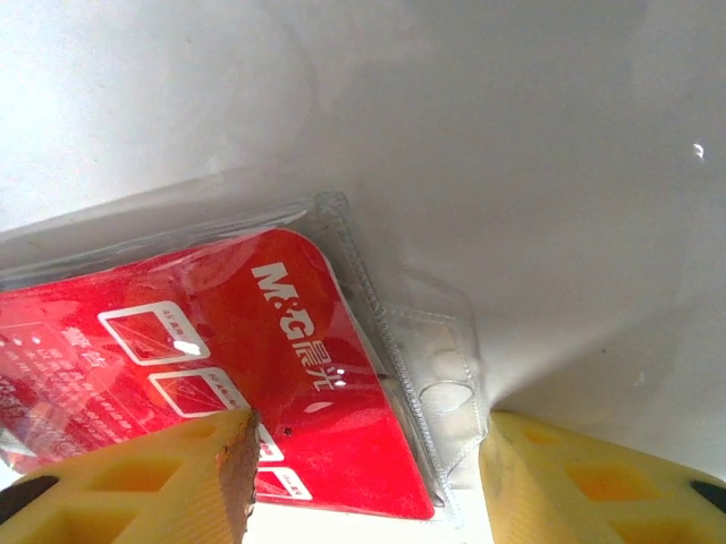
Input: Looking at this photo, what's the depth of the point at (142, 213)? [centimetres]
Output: Close to 7.8 cm.
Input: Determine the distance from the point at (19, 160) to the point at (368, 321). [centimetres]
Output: Best guess: 6.8 cm.
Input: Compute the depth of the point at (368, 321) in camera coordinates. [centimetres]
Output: Close to 8.1 cm.
